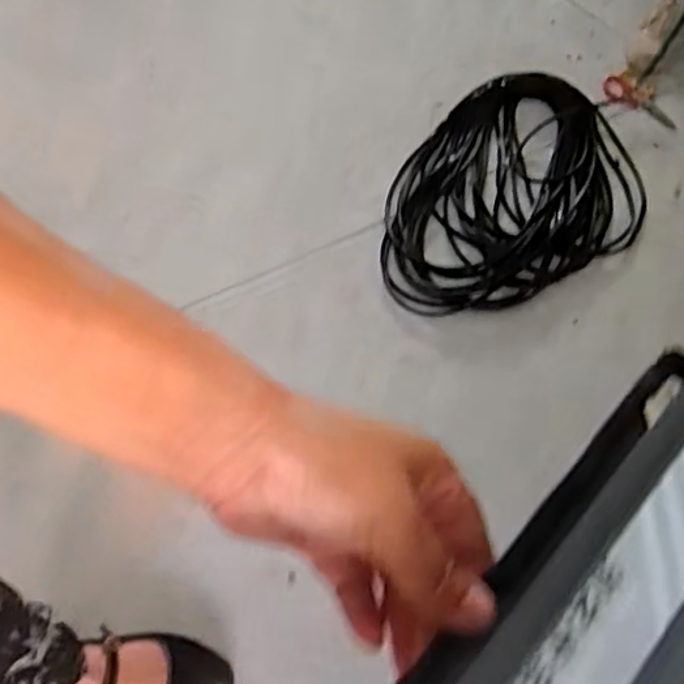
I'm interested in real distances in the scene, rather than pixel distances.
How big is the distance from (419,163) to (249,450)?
4.121 feet

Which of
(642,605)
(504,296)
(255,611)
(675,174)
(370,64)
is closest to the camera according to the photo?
(642,605)

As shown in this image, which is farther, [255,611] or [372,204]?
[372,204]

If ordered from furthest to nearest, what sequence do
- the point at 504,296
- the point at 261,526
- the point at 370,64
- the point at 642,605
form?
the point at 370,64 → the point at 504,296 → the point at 261,526 → the point at 642,605

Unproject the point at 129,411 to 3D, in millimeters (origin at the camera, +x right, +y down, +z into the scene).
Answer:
(-77, 25, 283)

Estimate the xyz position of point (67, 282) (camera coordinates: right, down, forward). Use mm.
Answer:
(-100, -22, 283)

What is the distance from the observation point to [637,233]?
1348 millimetres

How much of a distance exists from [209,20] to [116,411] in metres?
1.643

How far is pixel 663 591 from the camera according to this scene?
0.758ft

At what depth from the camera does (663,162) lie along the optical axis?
147.2 cm

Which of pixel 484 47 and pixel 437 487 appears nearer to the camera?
pixel 437 487

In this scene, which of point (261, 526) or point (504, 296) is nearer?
point (261, 526)

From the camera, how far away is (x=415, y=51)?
5.390 feet

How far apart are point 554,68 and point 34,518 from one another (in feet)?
4.341

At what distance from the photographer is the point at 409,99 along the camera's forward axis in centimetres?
155.7

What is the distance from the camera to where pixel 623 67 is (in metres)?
1.577

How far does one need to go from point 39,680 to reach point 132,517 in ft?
0.990

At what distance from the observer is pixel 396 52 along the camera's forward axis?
1.647m

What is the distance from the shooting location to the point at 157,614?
1.049m

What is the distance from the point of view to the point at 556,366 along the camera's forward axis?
123.4cm

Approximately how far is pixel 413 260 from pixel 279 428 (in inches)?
42.65

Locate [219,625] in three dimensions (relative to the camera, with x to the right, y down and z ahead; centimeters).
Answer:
(-16.2, 37.7, 104.3)

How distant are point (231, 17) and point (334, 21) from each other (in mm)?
237
